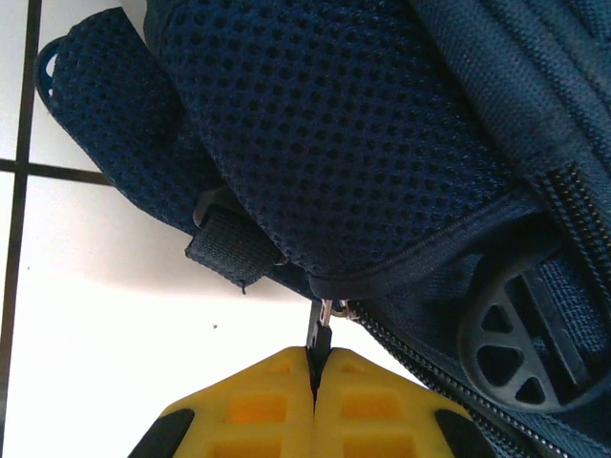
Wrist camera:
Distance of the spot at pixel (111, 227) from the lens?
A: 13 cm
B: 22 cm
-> A
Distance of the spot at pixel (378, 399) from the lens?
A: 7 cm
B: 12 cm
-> A
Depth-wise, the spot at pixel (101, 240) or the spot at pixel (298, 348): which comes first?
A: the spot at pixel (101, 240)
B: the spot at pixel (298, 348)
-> B
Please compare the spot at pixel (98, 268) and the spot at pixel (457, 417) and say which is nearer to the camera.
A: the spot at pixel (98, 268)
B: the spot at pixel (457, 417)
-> B
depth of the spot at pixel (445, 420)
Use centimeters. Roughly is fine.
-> 6 cm
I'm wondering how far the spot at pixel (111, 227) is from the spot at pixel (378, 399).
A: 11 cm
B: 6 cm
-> A
